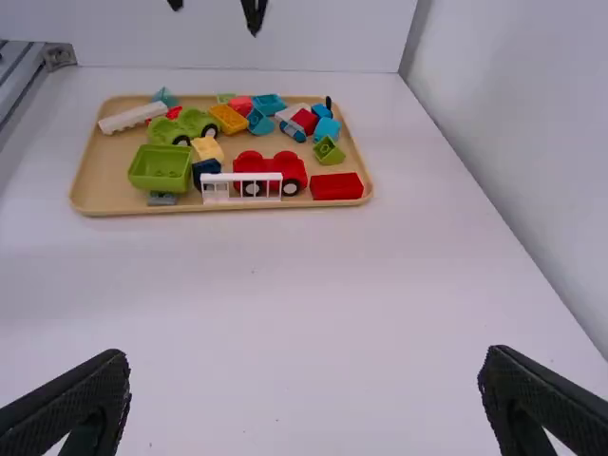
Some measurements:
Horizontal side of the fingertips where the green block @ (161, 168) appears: left
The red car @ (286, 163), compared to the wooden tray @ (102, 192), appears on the right side in the image.
